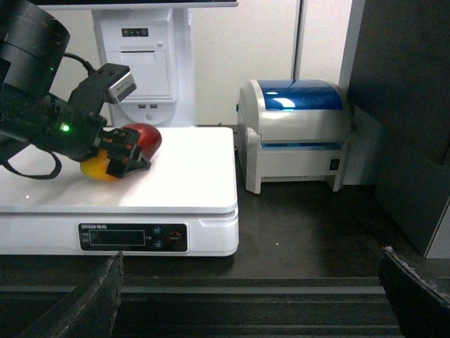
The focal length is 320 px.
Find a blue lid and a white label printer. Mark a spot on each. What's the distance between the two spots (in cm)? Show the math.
Blue lid: at (325, 97), depth ≈ 50.2 cm
White label printer: at (294, 122), depth ≈ 49.6 cm
Gap in the image plane ≈ 6.6 cm
Depth gap = 50.2 - 49.6 = 0.6 cm
Total distance = √(gap in the image plane² + depth gap²) = √(6.6² + 0.6²) = 6.6 cm
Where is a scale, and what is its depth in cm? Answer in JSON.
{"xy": [75, 205], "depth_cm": 36.6}
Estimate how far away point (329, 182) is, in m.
0.567
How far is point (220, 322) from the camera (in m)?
0.418
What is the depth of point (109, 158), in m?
0.374
